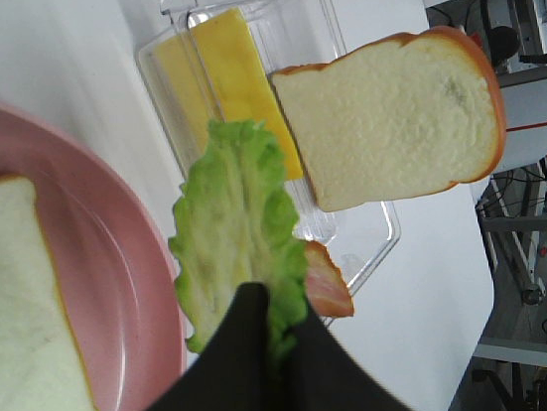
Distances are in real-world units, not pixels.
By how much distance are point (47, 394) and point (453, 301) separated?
465mm

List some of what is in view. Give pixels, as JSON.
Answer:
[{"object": "lettuce", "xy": [239, 225]}]

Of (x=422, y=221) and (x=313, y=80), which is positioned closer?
(x=313, y=80)

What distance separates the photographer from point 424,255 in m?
0.510

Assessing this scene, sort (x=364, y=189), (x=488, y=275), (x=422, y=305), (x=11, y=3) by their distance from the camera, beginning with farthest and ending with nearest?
(x=488, y=275)
(x=422, y=305)
(x=364, y=189)
(x=11, y=3)

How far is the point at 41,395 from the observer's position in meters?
0.188

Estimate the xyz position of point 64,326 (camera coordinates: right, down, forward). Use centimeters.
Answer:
(-8.3, 4.8, 19.7)

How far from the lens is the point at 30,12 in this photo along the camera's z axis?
0.721 feet

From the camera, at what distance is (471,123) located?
0.281 meters

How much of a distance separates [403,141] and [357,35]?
0.175 m

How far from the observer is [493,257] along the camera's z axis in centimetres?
292.0

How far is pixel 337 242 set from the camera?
0.373m

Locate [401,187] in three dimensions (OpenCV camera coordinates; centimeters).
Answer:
(8.3, -1.2, 31.8)

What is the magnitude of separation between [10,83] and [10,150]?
38mm

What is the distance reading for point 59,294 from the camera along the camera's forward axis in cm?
19.6

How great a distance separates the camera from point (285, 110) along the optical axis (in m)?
0.338

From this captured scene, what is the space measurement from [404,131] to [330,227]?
103 millimetres

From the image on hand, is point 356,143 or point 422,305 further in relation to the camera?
point 422,305
